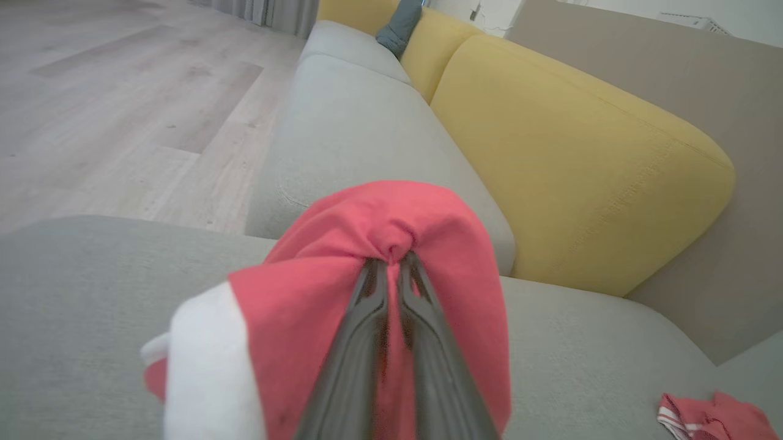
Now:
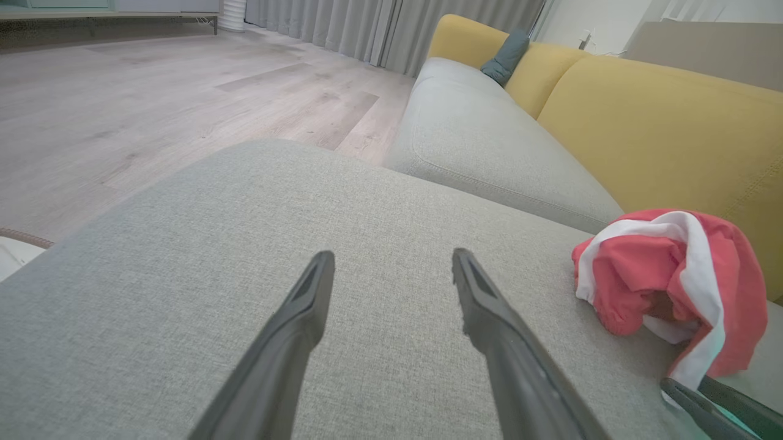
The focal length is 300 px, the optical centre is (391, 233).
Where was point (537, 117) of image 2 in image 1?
[430, 102]
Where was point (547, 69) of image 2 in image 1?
[439, 46]
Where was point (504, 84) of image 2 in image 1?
[399, 56]
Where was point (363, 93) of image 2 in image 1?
[243, 64]
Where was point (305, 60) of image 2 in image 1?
[165, 20]
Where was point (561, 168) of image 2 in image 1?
[447, 182]
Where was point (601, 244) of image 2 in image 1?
moved
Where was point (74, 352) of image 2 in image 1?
out of view
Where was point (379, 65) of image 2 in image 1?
[264, 23]
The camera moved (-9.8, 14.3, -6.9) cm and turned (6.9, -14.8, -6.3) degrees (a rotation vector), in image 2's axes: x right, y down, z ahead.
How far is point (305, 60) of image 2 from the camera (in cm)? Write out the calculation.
Match in image 1: (165, 20)
Lens distortion: too large to triangulate
Depth by eye ~ 255.4 cm
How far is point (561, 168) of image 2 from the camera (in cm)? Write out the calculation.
Match in image 1: (447, 182)
Lens distortion: small
With the camera's turn undone = (447, 182) rotated by (-6.9, 14.8, 6.3) degrees = (536, 227)
Disparity in y = 227 - 168 = 59 px
Pixels from centre = 227 - 233 = -6 px
Depth = (focal length * move down - pixels from centre * move ahead) / disparity = (300 * 14.3 - (-6) * (-6.9)) / 59 = (4290 - 41.4) / 59 = 4248.6 / 59 = 72.0 cm
